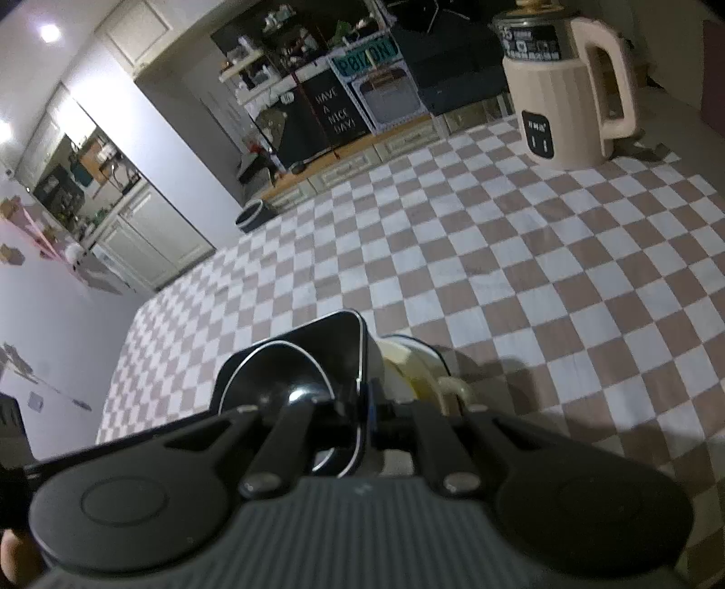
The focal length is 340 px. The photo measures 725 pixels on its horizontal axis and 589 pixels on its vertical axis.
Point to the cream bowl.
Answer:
(408, 363)

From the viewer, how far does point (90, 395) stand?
0.875 meters

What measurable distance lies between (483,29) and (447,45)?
0.765ft

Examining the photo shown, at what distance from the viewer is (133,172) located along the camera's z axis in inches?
84.53

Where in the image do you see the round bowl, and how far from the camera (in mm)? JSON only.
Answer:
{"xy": [281, 376], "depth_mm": 219}

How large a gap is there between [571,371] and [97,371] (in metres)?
1.354

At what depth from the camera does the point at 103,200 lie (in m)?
2.317

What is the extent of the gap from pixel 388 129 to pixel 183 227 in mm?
1611

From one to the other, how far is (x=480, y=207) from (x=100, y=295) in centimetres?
136.3

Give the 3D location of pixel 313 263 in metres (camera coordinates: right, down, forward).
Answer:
(-0.073, -0.064, 0.494)

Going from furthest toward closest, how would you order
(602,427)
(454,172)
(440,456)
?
(454,172) > (602,427) > (440,456)

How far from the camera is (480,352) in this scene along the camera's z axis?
293mm

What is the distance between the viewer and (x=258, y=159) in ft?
7.043

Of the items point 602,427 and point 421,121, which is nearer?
point 602,427

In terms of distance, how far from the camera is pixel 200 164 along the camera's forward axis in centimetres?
184.4

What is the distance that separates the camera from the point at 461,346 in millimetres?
305

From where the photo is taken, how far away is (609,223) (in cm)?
28.9

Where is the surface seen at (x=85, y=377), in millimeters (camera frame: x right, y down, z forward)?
(-984, 250, 878)
